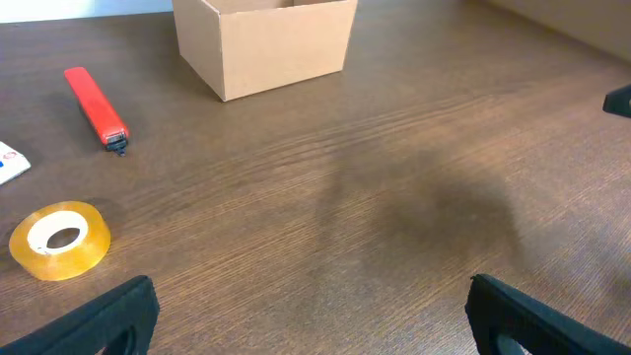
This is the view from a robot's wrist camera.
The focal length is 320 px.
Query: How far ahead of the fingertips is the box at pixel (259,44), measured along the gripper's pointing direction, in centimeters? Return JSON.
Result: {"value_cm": 31.7}
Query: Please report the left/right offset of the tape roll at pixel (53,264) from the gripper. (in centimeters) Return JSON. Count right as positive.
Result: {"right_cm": -17.2}
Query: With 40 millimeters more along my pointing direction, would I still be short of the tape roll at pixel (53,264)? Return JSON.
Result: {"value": true}
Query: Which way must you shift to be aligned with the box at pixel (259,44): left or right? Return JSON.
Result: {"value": "left"}
